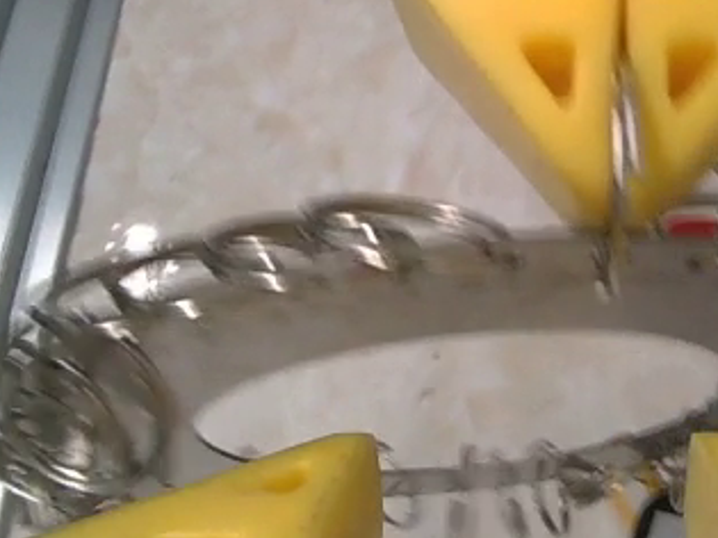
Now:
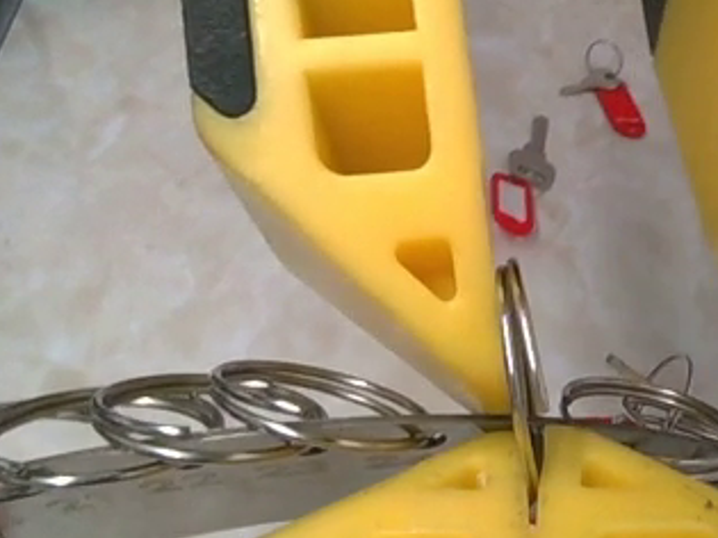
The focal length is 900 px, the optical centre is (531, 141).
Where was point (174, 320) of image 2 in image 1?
[361, 62]
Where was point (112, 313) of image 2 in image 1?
[305, 60]
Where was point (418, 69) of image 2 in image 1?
moved
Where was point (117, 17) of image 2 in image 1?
out of view
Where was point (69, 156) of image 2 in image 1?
out of view
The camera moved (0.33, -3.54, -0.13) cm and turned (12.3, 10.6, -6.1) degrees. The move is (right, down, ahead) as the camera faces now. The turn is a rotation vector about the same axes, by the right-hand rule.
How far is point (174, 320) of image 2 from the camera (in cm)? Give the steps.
In image 1: (361, 62)
Lens distortion: small
With the camera's turn undone = (361, 62) rotated by (-12.3, -10.6, 6.1) degrees = (179, 229)
Parallax in y = 229 − 320 = -91 px
Pixels from centre = 229 − 141 = 88 px
Depth = (focal length × move down − pixels from centre × move ahead) ÷ parallax = (900 × (-3.54) − 88 × (-0.13)) ÷ (-91) = (-3186 − (-11.44)) ÷ (-91) = -3174.56 ÷ (-91) = 34.9 cm
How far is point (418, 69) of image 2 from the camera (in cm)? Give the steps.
In image 1: it moved, so can't triangulate
Depth by eye ≈ 8.5 cm
